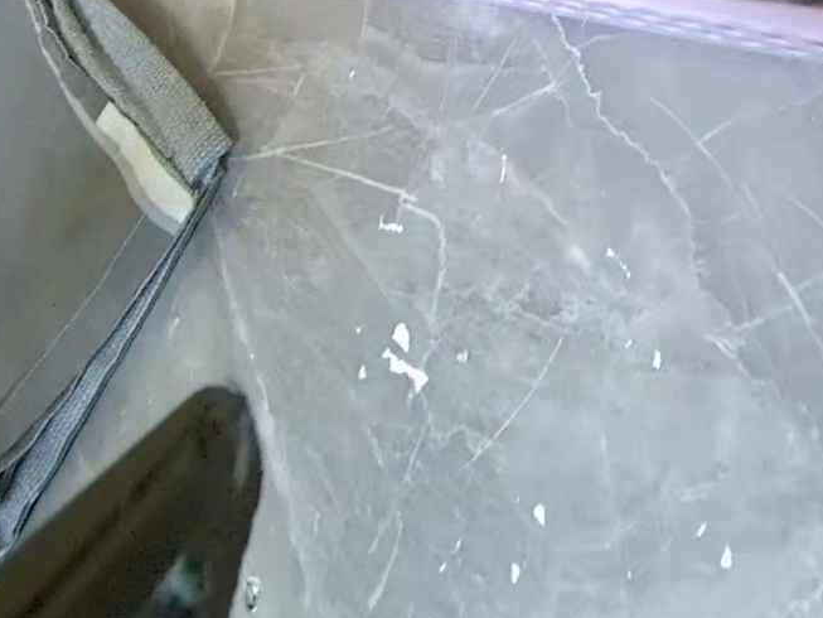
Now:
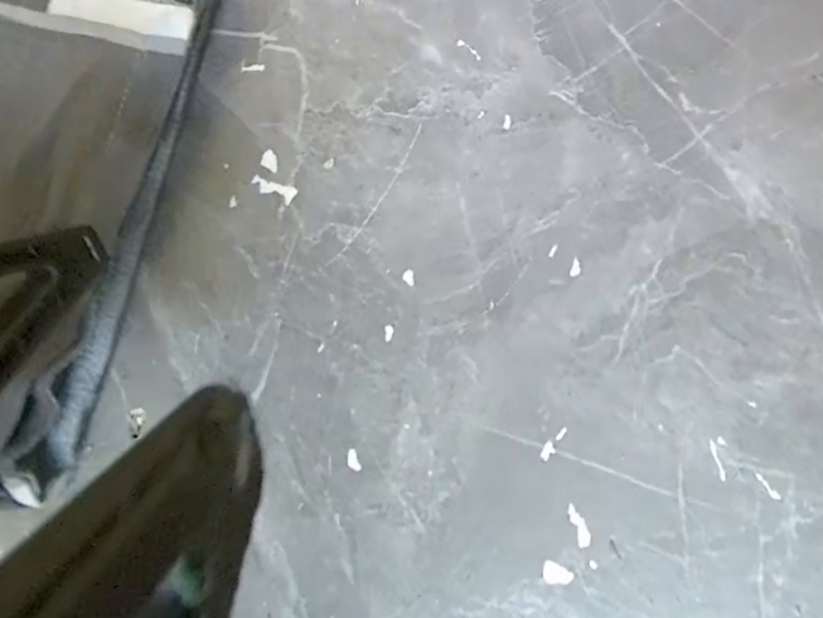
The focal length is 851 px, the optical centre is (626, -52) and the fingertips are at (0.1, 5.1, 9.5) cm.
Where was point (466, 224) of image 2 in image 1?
[606, 469]
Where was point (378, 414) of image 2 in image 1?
out of view
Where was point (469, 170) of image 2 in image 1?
[611, 406]
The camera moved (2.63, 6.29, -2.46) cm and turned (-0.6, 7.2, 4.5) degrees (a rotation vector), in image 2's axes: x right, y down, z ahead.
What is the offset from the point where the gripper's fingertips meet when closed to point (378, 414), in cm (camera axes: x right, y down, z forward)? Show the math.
In image 1: out of view, so can't triangulate
Depth by eye ≈ 28.1 cm
Right of the camera ≈ -8.2 cm
Down from the camera ≈ 14.4 cm
From the fingertips = (right, down, depth) - fingertips = (-8.2, 14.4, 28.1) - (0.1, 5.1, 9.5) = (-8.3, 9.3, 18.6) cm
Would the fingertips close on that exact spot? no
